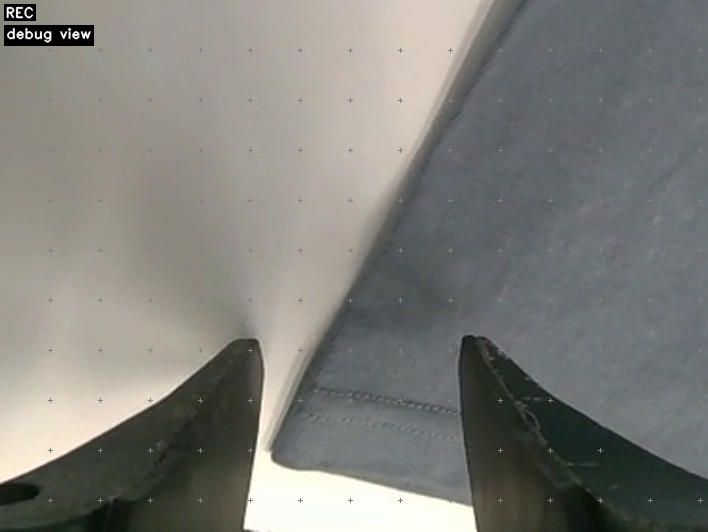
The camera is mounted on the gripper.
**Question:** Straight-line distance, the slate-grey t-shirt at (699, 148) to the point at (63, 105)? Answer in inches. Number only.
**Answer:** 4.9

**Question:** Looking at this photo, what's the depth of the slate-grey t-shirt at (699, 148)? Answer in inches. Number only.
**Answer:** 6.0

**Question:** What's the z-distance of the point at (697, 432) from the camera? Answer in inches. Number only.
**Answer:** 7.6

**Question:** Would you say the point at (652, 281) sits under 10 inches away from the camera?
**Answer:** yep

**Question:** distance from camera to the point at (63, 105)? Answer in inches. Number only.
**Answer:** 4.8

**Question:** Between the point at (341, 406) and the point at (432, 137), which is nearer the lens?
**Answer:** point at (432, 137)

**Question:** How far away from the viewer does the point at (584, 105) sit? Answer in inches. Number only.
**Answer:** 5.6

